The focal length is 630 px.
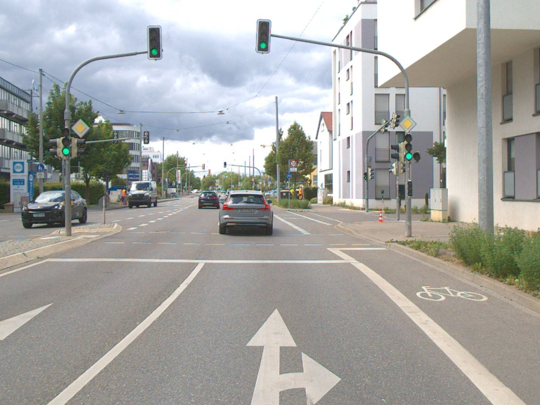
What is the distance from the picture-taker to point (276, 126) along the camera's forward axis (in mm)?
67668

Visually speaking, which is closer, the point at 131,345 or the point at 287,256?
the point at 131,345

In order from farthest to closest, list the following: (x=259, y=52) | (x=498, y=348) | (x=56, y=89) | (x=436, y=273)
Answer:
(x=56, y=89) → (x=259, y=52) → (x=436, y=273) → (x=498, y=348)

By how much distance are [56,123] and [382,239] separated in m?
42.5

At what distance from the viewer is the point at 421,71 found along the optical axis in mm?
26370

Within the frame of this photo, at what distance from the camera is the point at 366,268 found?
12.8m

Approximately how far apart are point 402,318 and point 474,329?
0.92m

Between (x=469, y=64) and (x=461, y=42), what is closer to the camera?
(x=461, y=42)

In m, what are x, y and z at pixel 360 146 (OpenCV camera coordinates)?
(7.37, -4.32, 51.00)

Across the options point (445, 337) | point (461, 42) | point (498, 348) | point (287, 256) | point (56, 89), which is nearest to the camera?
point (498, 348)

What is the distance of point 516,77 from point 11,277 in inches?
766

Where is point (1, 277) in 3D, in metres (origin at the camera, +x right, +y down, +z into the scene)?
(-4.77, 1.27, 11.29)

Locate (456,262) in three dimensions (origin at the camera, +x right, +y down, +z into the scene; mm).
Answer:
(3727, 1146, 12557)

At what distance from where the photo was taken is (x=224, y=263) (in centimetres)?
1348

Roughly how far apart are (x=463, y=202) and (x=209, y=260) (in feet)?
59.1

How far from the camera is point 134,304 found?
8627 millimetres

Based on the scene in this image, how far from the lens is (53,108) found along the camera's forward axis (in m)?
55.2

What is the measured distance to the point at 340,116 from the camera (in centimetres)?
6002

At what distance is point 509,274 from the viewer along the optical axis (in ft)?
34.6

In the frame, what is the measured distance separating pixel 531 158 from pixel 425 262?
36.3 feet

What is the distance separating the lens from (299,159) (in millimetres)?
56011

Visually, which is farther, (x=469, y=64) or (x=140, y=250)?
(x=469, y=64)

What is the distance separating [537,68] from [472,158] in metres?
6.25
